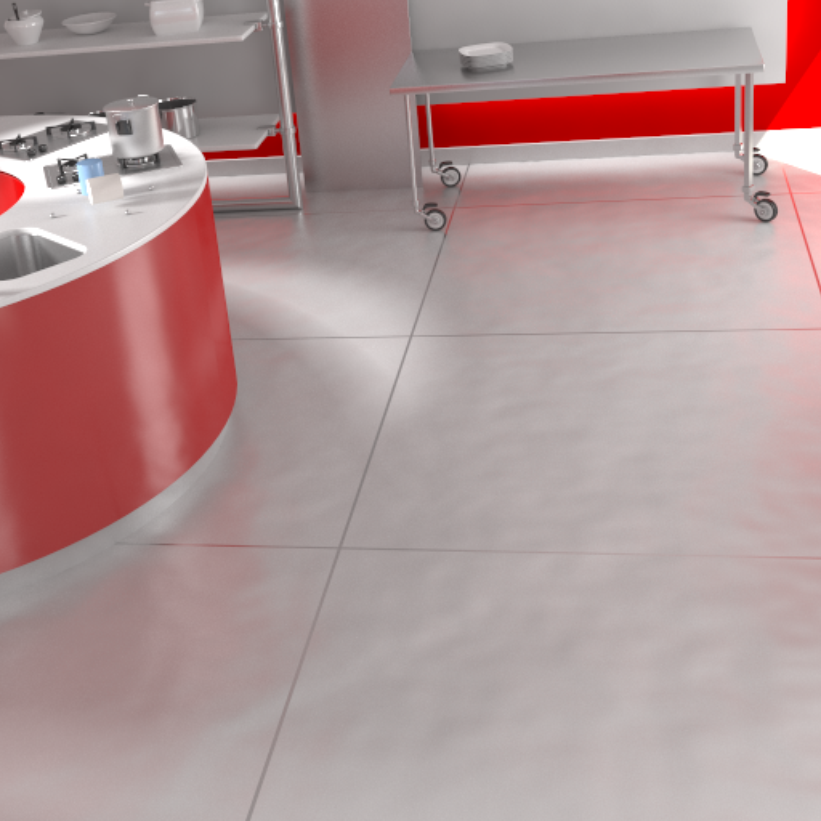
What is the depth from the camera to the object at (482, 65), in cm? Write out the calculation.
Edge pixels: (460, 66), (512, 60)
Real span across the line of sight ~ 23.5 cm
Span in the image = sqrt((512 - 460)**2 + (66 - 60)**2) = 52 px
Focal length ~ 1420 px
Distance from the camera = focal length * real span / span in the image = 1420 * 23.5 / 52 = 641.7 cm
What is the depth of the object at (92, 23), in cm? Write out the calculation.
Edge pixels: (62, 25), (115, 17)
Real span across the line of sight ~ 26.5 cm
Span in the image = sqrt((115 - 62)**2 + (25 - 17)**2) = 54 px
Distance from the camera = focal length * real span / span in the image = 1420 * 26.5 / 54 = 696.9 cm
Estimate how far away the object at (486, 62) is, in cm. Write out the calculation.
Edge pixels: (460, 62), (513, 60)
Real span across the line of sight ~ 23.7 cm
Span in the image = sqrt((513 - 460)**2 + (62 - 60)**2) = 53 px
Distance from the camera = focal length * real span / span in the image = 1420 * 23.7 / 53 = 635.0 cm
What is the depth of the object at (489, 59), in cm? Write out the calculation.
Edge pixels: (459, 61), (513, 60)
Real span across the line of sight ~ 24.0 cm
Span in the image = sqrt((513 - 459)**2 + (61 - 60)**2) = 54 px
Distance from the camera = focal length * real span / span in the image = 1420 * 24.0 / 54 = 631.1 cm
